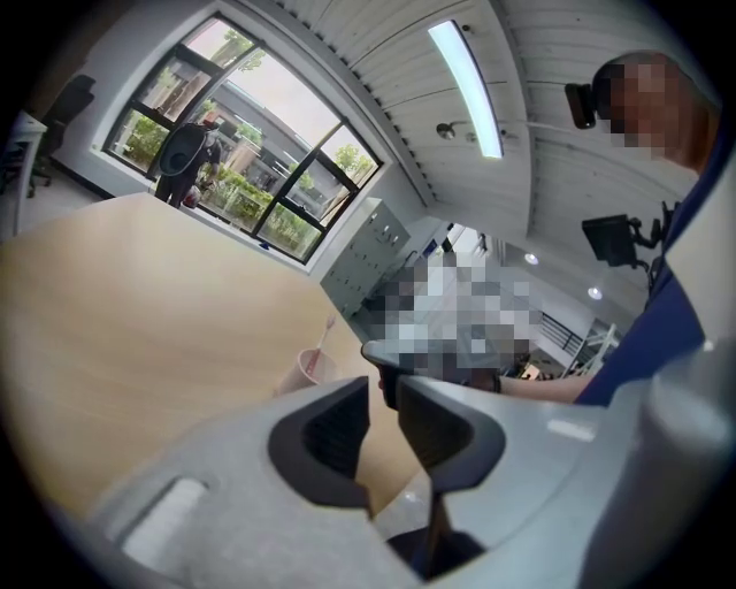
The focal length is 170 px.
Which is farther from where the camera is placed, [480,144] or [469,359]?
[480,144]

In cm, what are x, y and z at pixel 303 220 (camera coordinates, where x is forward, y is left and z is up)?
(234.6, 106.0, 106.7)

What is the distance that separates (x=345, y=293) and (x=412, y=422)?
8.071 feet

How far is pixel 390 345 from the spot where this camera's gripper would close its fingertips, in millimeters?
115

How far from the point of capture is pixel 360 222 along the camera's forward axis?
2147 millimetres

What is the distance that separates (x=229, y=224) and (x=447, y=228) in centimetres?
412.5

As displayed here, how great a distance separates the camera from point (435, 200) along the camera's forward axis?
301.3cm

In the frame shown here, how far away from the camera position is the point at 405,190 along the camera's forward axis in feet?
8.710

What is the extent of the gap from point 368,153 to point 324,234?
1.442 meters

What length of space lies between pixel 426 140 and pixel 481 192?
41.04 inches

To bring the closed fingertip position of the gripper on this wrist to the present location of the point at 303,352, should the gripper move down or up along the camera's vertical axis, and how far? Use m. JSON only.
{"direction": "down", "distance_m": 0.044}

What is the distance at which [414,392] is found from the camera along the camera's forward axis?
0.085 m

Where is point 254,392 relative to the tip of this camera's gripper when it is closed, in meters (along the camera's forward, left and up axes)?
(0.107, 0.196, -0.104)

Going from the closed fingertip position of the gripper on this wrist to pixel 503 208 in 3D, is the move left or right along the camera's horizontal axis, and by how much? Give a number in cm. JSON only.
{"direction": "right", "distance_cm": 179.5}

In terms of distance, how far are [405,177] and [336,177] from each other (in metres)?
1.120

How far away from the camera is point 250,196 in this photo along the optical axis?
1775mm

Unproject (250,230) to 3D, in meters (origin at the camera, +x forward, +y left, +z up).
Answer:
(1.973, 1.680, 0.835)

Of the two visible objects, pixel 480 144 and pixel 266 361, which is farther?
pixel 480 144

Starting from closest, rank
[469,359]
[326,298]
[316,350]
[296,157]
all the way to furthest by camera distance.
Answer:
[469,359], [316,350], [326,298], [296,157]

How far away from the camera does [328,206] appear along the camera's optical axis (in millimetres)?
2447

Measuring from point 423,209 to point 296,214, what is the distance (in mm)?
2289

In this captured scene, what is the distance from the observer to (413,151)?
2151 mm

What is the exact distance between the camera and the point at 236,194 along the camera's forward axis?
5.467 feet

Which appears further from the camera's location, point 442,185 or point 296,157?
point 442,185

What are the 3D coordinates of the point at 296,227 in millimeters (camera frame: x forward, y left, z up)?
(2342, 1161, 964)

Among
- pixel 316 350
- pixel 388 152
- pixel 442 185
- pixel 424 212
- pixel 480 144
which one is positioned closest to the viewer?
pixel 316 350

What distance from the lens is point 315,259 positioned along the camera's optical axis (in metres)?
2.447
